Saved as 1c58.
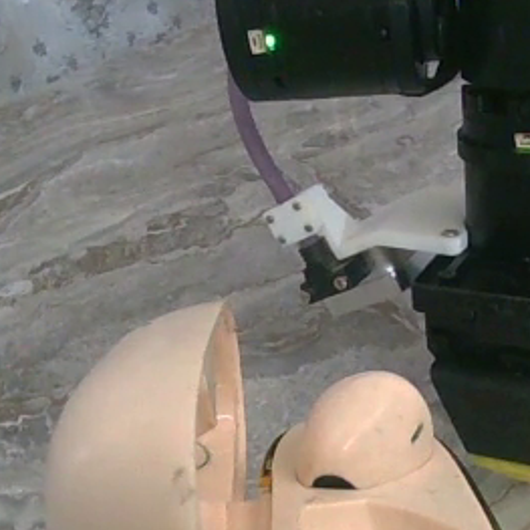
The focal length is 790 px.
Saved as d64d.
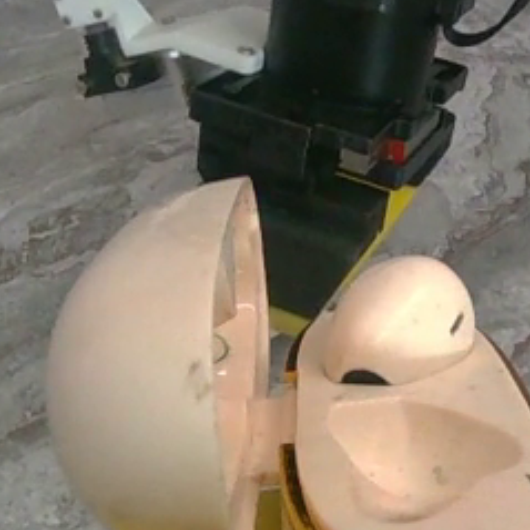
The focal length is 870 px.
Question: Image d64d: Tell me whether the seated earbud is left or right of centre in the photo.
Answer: right

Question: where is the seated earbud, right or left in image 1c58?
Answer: right

